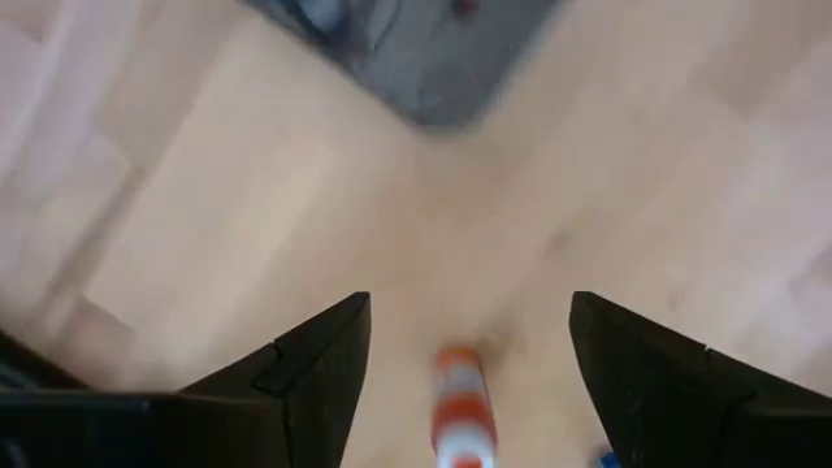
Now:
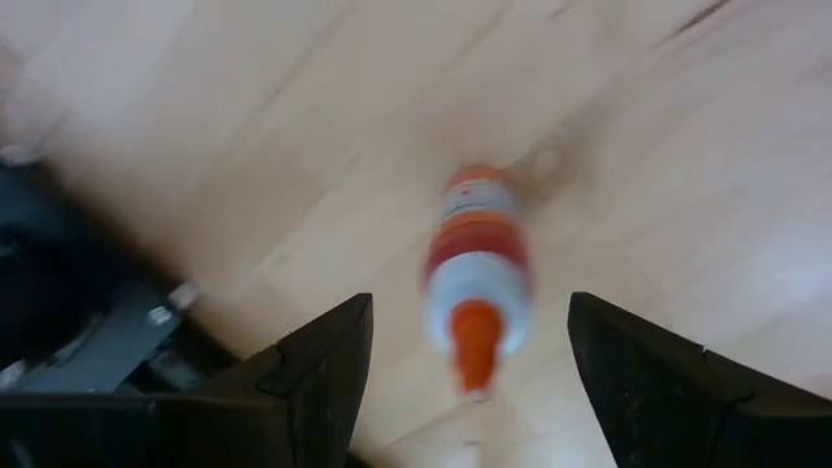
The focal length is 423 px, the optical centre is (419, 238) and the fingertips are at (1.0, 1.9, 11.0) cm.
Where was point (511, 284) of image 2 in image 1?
[485, 442]
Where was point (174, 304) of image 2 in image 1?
out of view
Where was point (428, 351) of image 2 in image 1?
out of view
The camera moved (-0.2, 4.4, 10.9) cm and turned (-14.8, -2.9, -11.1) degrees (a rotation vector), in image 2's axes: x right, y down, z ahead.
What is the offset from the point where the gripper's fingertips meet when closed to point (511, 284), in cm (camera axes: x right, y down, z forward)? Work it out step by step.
Same point in image 1: (485, 442)
Lens distortion: too large to triangulate
Depth by eye ≈ 11.3 cm
Right of the camera = (x − centre x) × depth ÷ focal length = (511 − 419) × 11.3 ÷ 423 = 2.5 cm
Down from the camera = (y − centre y) × depth ÷ focal length = (284 − 238) × 11.3 ÷ 423 = 1.2 cm
From the fingertips = (right, down, depth) − fingertips = (2.5, 1.2, 11.3) − (1.0, 1.9, 11.0) = (1.5, -0.7, 0.3) cm
Between the fingers? maybe
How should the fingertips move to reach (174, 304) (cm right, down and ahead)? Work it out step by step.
Same point in image 1: out of view, so can't triangulate
Depth by eye ≈ 22.3 cm
Right of the camera ≈ -13.1 cm
Down from the camera ≈ 3.5 cm
From the fingertips = (right, down, depth) − fingertips = (-13.1, 3.5, 22.3) − (1.0, 1.9, 11.0) = (-14.1, 1.6, 11.3) cm
Between the fingers? no
